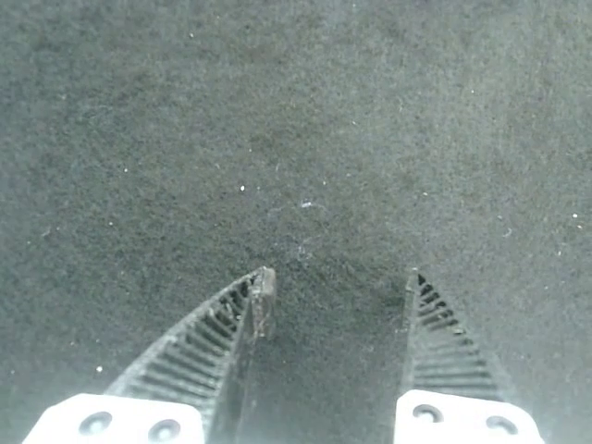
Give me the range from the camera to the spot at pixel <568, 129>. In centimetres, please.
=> 14.3 centimetres.
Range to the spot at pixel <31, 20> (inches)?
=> 5.7 inches.
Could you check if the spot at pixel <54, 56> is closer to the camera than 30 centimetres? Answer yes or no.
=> Yes.
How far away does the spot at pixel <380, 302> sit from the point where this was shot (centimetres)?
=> 13.6 centimetres.
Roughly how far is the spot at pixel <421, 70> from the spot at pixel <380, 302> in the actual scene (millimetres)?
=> 80 millimetres.
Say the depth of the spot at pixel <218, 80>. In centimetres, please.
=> 14.3 centimetres.
